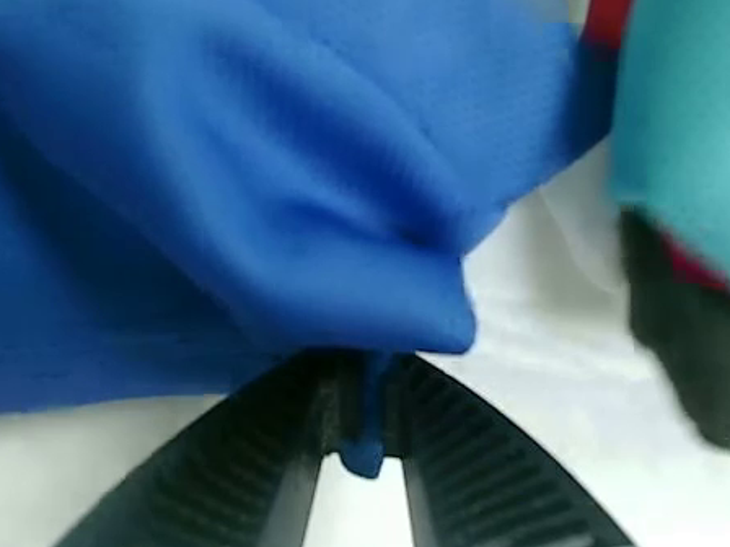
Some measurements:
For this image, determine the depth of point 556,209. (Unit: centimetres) roughly 13 centimetres
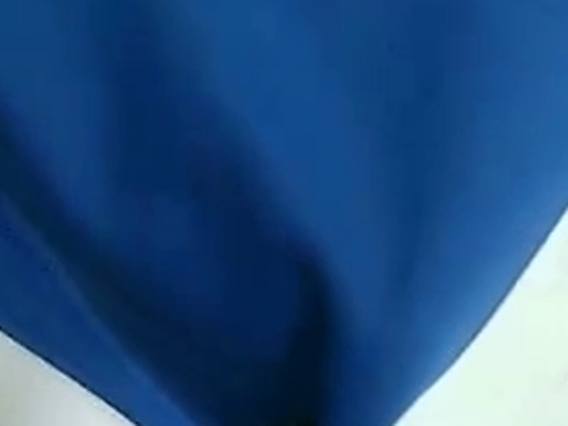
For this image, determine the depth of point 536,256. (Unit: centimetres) roughly 19 centimetres
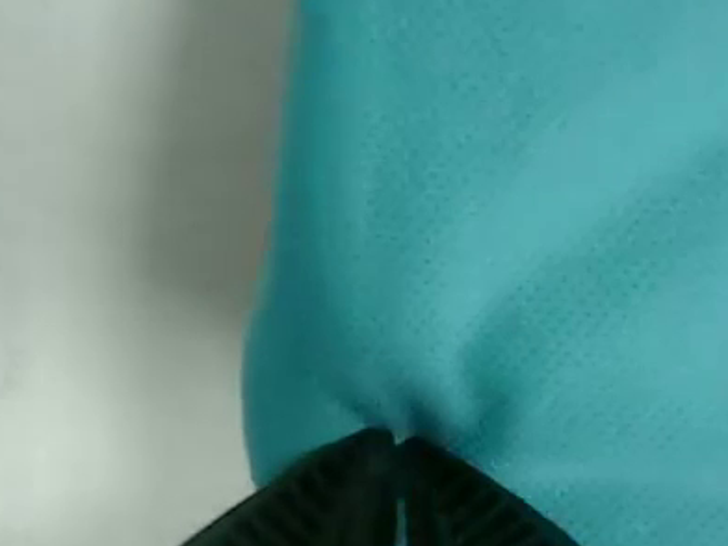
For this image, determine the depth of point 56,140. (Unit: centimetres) roughly 17 centimetres
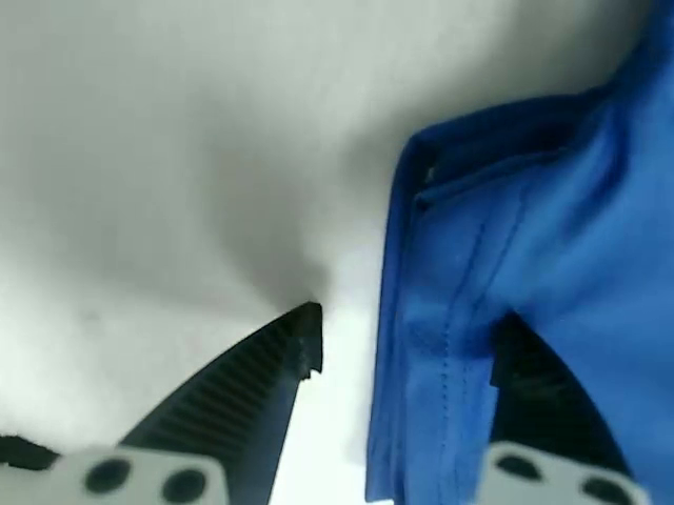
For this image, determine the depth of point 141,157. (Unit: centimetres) roughly 10 centimetres
